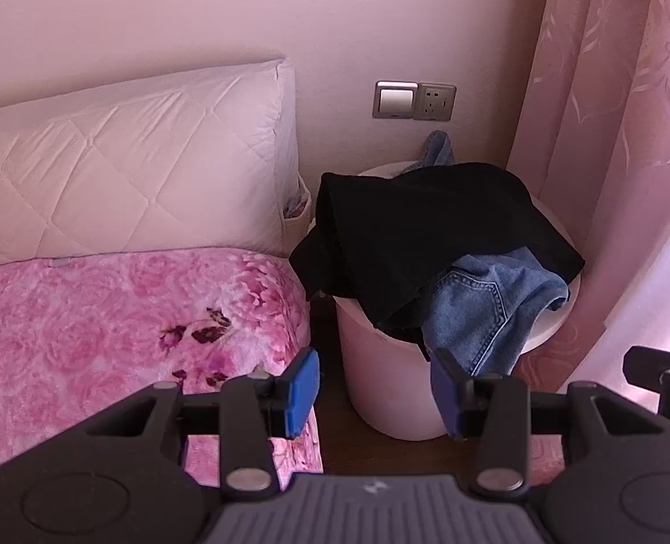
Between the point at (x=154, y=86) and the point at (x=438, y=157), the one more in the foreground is the point at (x=154, y=86).
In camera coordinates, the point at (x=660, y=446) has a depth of 2.2 in.
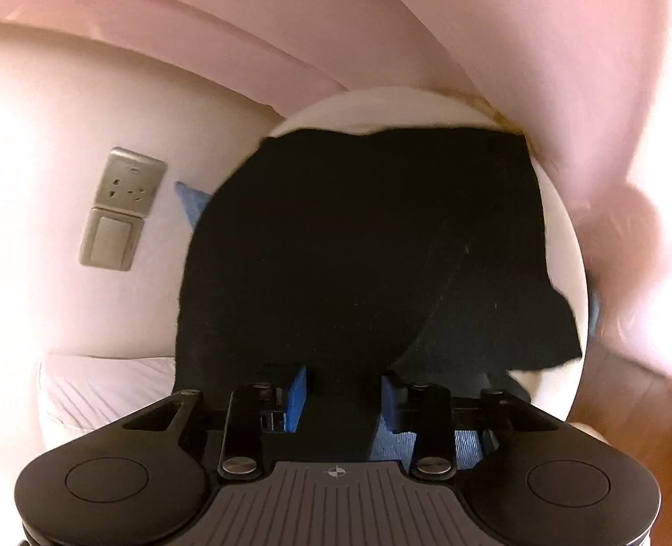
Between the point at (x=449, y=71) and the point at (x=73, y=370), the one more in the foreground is the point at (x=449, y=71).
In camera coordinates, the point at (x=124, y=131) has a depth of 13.8 in.
